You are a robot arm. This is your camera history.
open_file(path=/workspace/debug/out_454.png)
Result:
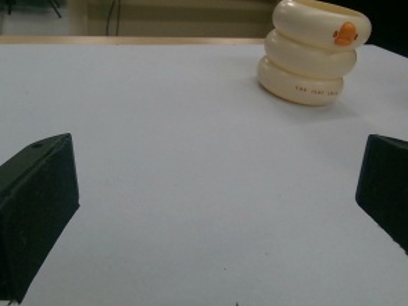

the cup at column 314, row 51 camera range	308 millimeters.
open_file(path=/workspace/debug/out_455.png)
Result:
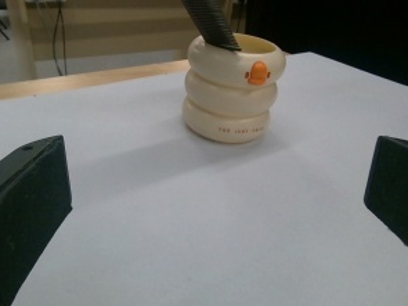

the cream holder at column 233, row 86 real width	95 millimeters.
